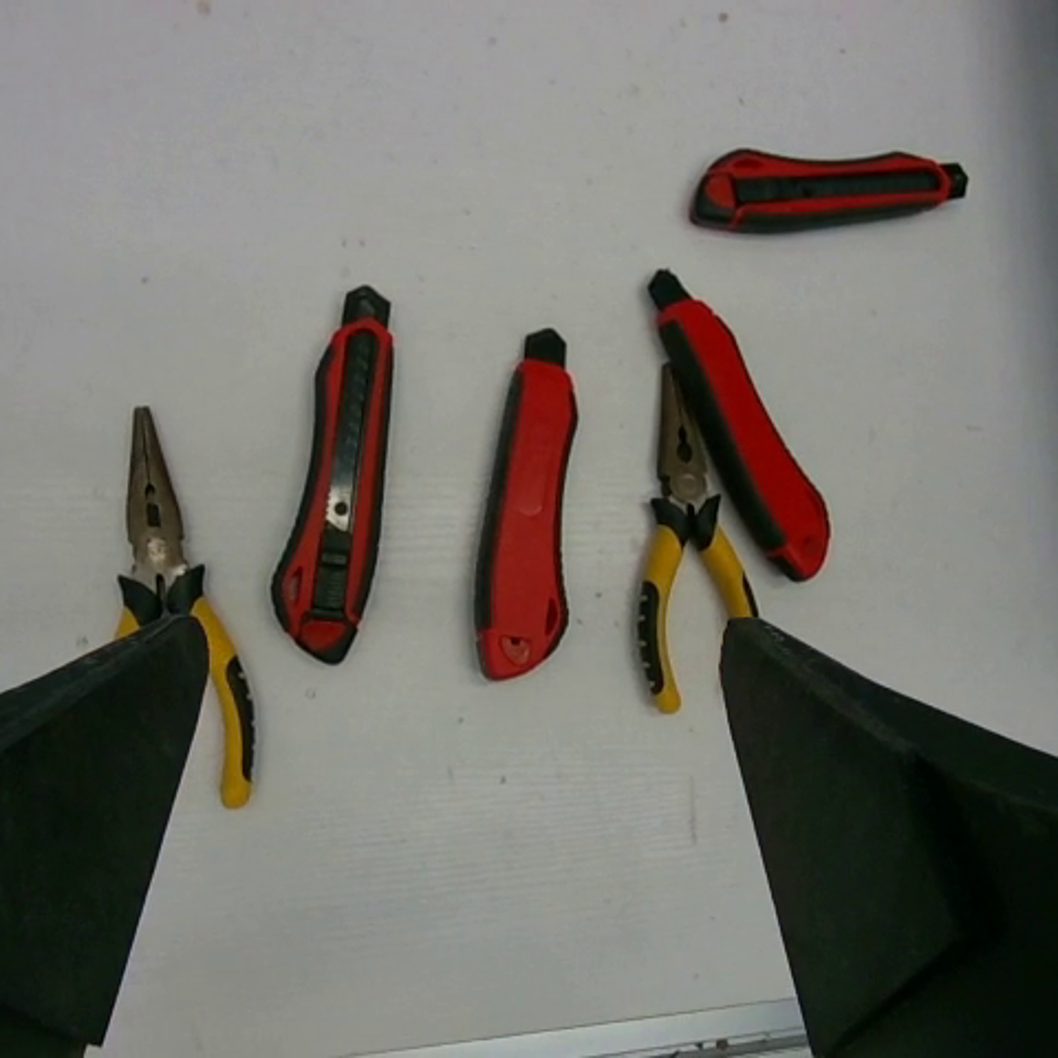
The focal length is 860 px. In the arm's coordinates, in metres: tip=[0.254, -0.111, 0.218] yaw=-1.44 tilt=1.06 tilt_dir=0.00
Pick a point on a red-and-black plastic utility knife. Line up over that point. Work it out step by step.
Red-and-black plastic utility knife: pixel (325, 571)
Spot straight below the gripper: (363, 662)
Offset right in the image ≈ -0.018 m
Offset up in the image ≈ 0.036 m
Image right, in the arm's axes = (cos(yaw), sin(yaw)) = (cos(-1.44), sin(-1.44)) = (0.130, -0.991)
Image up, in the arm's axes = (-sin(yaw), cos(yaw)) = (0.991, 0.130)
Move = offset right × image right + offset up × image up = -0.018 × (0.130, -0.991) + 0.036 × (0.991, 0.130) = (0.033, 0.023) m
New position = tip + move = (0.254, -0.111) + (0.033, 0.023) = (0.287, -0.088) m
Length of the move = √(0.033² + 0.023²) = 0.040 m
Already lined up (within 0.02 m)? 0.040 ≥ 0.02, so no
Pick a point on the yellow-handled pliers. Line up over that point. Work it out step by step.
Yellow-handled pliers: pixel (164, 585)
Spot straight below the gripper: (363, 662)
Offset right in the image ≈ -0.080 m
Offset up in the image ≈ 0.030 m
Image right, in the arm's axes = (cos(yaw), sin(yaw)) = (cos(-1.44), sin(-1.44)) = (0.130, -0.991)
Image up, in the arm's axes = (-sin(yaw), cos(yaw)) = (0.991, 0.130)
Move = offset right × image right + offset up × image up = -0.080 × (0.130, -0.991) + 0.030 × (0.991, 0.130) = (0.019, 0.083) m
New position = tip + move = (0.254, -0.111) + (0.019, 0.083) = (0.273, -0.028) m
Length of the move = √(0.019² + 0.083²) = 0.085 m
Already lined up (within 0.02 m)? 0.085 ≥ 0.02, so no
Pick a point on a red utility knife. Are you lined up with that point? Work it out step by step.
Red utility knife: pixel (521, 596)
Spot straight below the gripper: (363, 662)
Offset right in the image ≈ 0.063 m
Offset up in the image ≈ 0.027 m
Image right, in the arm's axes = (cos(yaw), sin(yaw)) = (cos(-1.44), sin(-1.44)) = (0.130, -0.991)
Image up, in the arm's axes = (-sin(yaw), cos(yaw)) = (0.991, 0.130)
Move = offset right × image right + offset up × image up = 0.063 × (0.130, -0.991) + 0.027 × (0.991, 0.130) = (0.035, -0.059) m
New position = tip + move = (0.254, -0.111) + (0.035, -0.059) = (0.289, -0.170) m
Length of the move = √(0.035² + (-0.059)²) = 0.069 m
Lined up (within 0.02 m)? 0.069 ≥ 0.02, so no
